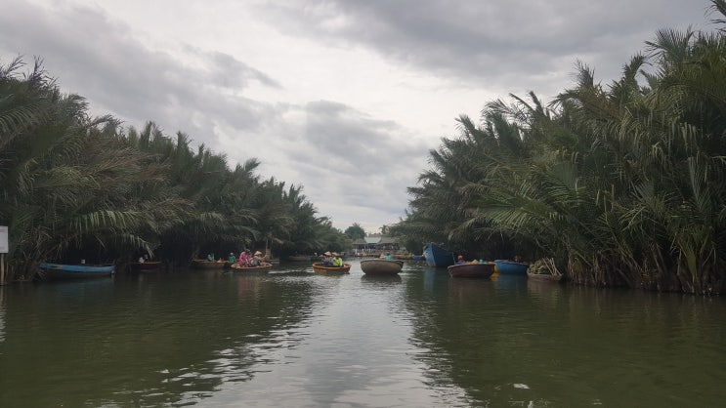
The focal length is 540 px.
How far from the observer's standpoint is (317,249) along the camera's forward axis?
75.9 metres

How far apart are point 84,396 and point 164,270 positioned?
3045cm

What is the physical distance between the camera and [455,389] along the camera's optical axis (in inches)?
245

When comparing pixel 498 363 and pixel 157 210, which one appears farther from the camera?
pixel 157 210

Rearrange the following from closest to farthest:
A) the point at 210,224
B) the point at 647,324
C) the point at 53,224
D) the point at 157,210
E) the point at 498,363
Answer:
the point at 498,363 < the point at 647,324 < the point at 53,224 < the point at 157,210 < the point at 210,224

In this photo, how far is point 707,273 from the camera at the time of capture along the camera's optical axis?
15352 millimetres

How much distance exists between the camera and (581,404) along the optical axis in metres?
5.63

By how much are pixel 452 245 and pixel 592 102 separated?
25015 millimetres

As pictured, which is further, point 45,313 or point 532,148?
point 532,148

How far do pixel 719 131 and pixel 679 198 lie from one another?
2.08 metres

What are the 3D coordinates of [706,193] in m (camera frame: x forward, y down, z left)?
(13.88, -0.26, -8.85)

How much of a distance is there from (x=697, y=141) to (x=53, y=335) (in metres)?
15.3

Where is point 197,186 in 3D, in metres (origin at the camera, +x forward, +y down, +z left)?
(33.66, -1.07, 10.31)

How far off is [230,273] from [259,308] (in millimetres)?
18188

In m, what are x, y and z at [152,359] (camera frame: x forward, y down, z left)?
(7.68, 2.22, 2.99)

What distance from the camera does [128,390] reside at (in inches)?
240

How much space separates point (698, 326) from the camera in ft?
34.3

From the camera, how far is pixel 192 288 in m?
20.1

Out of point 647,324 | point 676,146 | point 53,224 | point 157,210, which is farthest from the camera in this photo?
point 157,210

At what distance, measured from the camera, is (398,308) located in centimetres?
1420

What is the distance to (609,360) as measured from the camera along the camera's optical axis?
762 cm

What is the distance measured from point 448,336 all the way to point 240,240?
33.1m

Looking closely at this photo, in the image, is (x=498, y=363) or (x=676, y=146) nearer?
(x=498, y=363)
